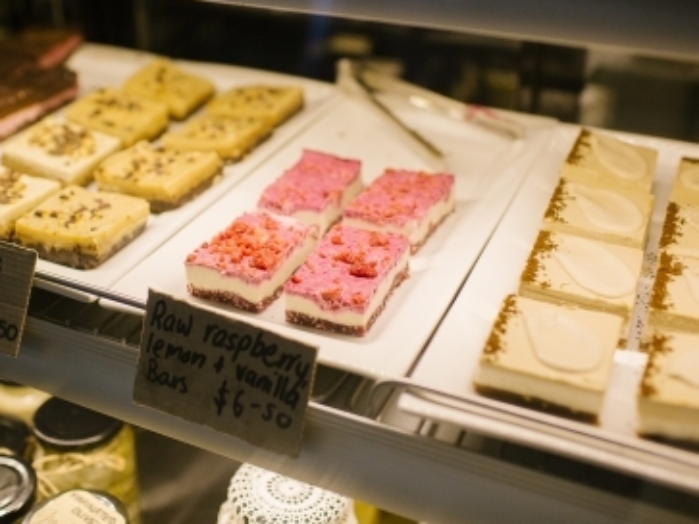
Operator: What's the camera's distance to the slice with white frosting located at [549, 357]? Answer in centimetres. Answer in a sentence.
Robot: Seen from the camera, the slice with white frosting located at [549, 357] lies at a depth of 67.1cm.
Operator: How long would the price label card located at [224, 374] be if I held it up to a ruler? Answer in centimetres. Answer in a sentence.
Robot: Measured along its longest side, the price label card located at [224, 374] is about 8.8cm.
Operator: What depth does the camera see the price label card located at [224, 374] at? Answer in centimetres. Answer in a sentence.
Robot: The price label card located at [224, 374] has a depth from the camera of 67.0cm.
